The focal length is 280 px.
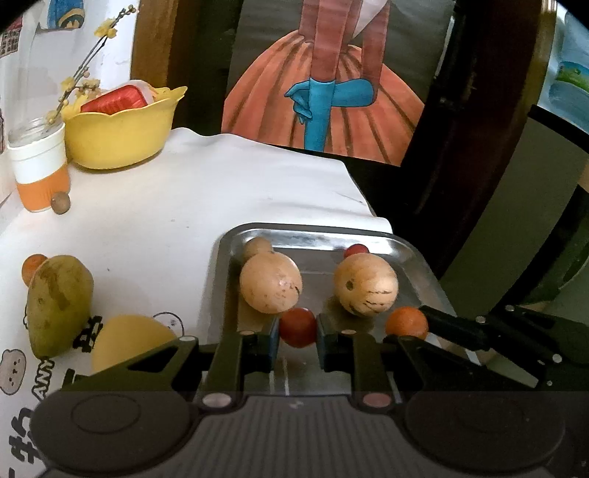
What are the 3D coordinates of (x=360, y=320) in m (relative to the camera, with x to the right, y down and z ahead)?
(0.051, 0.052, 0.212)

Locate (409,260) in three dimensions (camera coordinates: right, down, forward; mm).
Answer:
(118, 5, 270)

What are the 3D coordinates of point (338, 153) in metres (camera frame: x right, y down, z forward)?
(0.125, -0.312, 0.789)

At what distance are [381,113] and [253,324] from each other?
0.765 metres

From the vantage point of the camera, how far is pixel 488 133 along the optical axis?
1.948 feet

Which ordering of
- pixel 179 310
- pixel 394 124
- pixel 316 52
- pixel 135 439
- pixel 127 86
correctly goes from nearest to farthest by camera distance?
pixel 135 439, pixel 179 310, pixel 127 86, pixel 316 52, pixel 394 124

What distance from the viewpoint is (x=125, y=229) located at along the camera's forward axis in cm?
23.6

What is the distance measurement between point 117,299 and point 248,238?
5.15 inches

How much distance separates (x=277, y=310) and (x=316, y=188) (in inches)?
9.30

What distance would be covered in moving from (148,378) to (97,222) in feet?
0.821

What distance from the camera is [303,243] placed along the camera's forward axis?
0.268m

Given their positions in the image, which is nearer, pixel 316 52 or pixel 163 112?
pixel 163 112

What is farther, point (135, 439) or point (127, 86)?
point (127, 86)

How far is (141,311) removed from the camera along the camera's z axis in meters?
0.177

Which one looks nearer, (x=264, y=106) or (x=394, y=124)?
(x=264, y=106)

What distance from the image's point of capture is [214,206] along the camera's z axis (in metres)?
0.297

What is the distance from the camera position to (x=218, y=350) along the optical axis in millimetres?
85

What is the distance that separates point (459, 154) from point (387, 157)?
247 millimetres

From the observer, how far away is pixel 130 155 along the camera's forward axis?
0.996ft

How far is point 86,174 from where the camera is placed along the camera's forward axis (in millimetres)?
295

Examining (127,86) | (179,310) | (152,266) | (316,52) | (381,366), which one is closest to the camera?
(381,366)

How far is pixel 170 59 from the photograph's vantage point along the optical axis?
36.7cm
